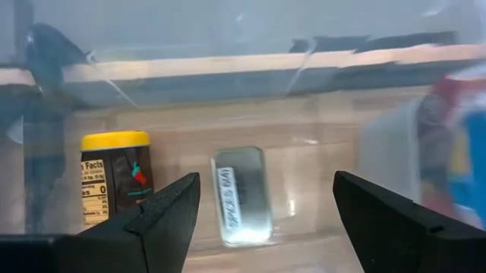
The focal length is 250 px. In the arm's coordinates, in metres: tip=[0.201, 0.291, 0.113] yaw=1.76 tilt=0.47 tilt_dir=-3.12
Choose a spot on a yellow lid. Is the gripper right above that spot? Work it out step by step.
Yellow lid: at (115, 140)
Going straight down, the gripper lands at: (245, 173)
Gap right in the image ≈ -0.099 m
Gap up in the image ≈ 0.025 m
Image right, in the arm's axes = (cos(yaw), sin(yaw)) = (cos(1.76), sin(1.76)) = (-0.188, 0.982)
Image up, in the arm's axes = (-sin(yaw), cos(yaw)) = (-0.982, -0.188)
Move = gap right × image right + gap up × image up = -0.099 × (-0.188, 0.982) + 0.025 × (-0.982, -0.188) = (-0.006, -0.102) m
Target = tip + move = (0.201, 0.291) + (-0.006, -0.102) = (0.195, 0.189) m
Length of the move = √((-0.006)² + (-0.102)²) = 0.102 m
Lined up (within 0.02 m)? 0.102 ≥ 0.02, so no
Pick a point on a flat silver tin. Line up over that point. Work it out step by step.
Flat silver tin: at (242, 195)
Going straight down, the gripper lands at: (245, 173)
Gap right in the image ≈ -0.003 m
Gap up in the image ≈ -0.020 m
Image right, in the arm's axes = (cos(yaw), sin(yaw)) = (cos(1.76), sin(1.76)) = (-0.188, 0.982)
Image up, in the arm's axes = (-sin(yaw), cos(yaw)) = (-0.982, -0.188)
Move = gap right × image right + gap up × image up = -0.003 × (-0.188, 0.982) + (-0.020) × (-0.982, -0.188) = (0.020, 0.001) m
Target = tip + move = (0.201, 0.291) + (0.020, 0.001) = (0.221, 0.292) m
Length of the move = √(0.020² + 0.001²) = 0.02002 m
Lined up to begin with (within 0.02 m)? 0.02002 ≥ 0.02, so no
